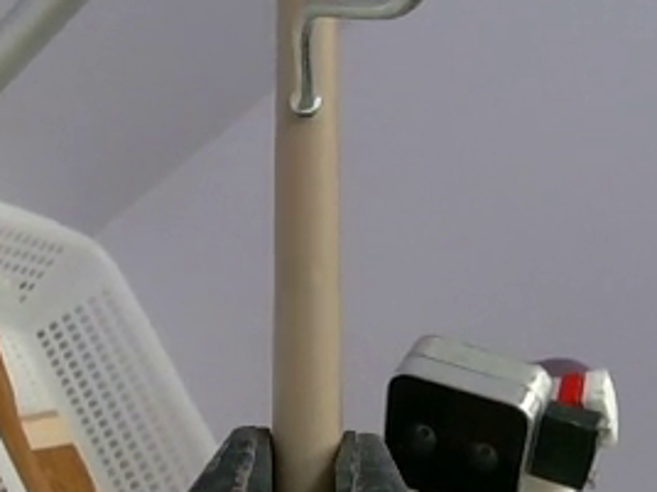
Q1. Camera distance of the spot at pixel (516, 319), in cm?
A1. ~77.6 cm.

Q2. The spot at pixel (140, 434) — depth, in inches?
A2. ~31.9 in.

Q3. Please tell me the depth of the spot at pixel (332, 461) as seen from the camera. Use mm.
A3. ~133 mm.

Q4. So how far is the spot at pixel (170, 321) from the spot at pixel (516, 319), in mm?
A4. ~324 mm.

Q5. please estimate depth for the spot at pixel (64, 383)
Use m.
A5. ~0.843 m.

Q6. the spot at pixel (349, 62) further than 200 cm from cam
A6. No.

